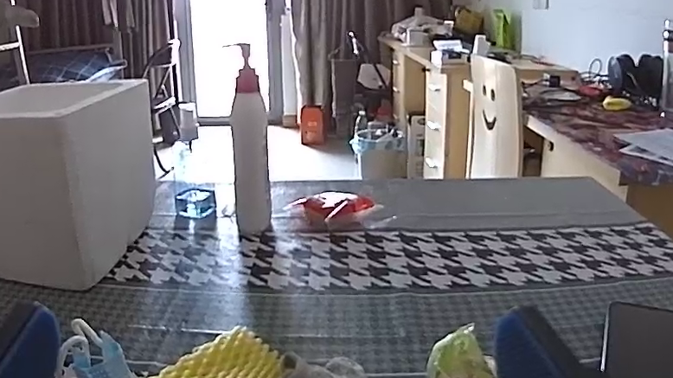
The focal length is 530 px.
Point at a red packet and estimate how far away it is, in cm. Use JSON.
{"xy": [332, 210], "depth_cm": 56.2}
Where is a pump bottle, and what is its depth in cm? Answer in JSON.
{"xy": [250, 156], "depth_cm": 53.5}
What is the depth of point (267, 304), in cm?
42.5
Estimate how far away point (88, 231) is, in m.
0.436
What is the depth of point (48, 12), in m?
3.938
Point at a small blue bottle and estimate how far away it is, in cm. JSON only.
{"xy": [196, 203], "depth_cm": 60.3}
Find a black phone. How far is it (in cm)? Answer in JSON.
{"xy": [646, 346], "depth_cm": 29.4}
